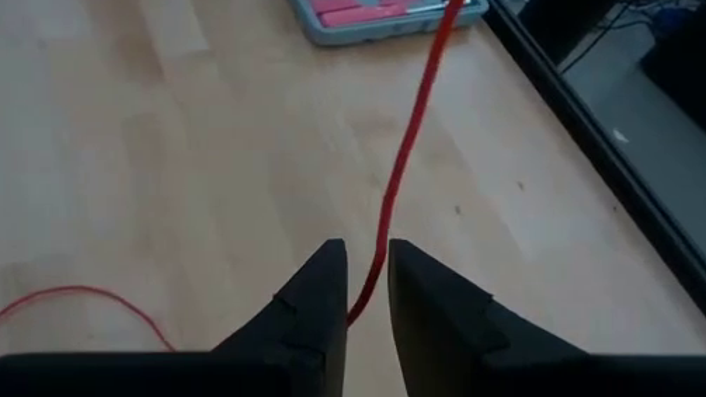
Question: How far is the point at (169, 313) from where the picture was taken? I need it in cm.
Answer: 27.5 cm

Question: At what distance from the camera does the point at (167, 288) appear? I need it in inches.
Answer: 11.1 in

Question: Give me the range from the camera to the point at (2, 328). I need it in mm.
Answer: 246 mm

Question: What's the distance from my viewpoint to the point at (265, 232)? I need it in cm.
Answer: 31.7 cm

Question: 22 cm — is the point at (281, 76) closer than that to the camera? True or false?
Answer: false

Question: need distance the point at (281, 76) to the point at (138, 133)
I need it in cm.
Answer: 12.8 cm

